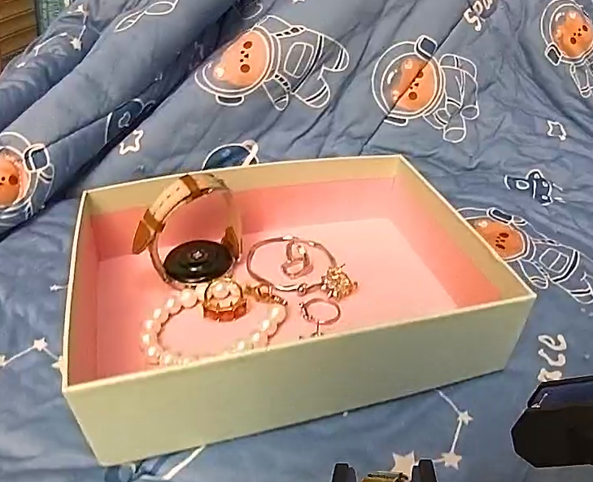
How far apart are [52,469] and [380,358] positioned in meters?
0.143

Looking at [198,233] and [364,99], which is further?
[364,99]

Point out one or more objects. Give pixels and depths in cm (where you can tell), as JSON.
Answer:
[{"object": "watch", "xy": [193, 239], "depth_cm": 30.5}, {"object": "pearl bracelet", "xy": [205, 329]}, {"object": "bangle", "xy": [290, 268]}]

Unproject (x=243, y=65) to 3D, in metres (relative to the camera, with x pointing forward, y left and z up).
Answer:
(0.359, 0.043, 0.132)

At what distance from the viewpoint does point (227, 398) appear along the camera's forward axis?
17.6 cm

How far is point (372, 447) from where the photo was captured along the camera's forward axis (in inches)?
7.40

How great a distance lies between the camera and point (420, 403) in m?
0.208

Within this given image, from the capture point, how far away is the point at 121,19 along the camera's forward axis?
0.372 metres

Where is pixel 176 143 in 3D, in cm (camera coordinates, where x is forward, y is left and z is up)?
(36.2, 9.0, 7.4)

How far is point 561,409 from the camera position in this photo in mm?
114

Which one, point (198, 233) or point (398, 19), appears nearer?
point (198, 233)

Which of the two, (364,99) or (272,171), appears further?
(364,99)

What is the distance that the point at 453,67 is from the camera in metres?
0.403

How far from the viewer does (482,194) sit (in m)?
0.375

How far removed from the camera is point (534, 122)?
435mm

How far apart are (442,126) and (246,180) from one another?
20.2 cm

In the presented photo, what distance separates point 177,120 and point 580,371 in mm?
314

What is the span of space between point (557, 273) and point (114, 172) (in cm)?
31.8
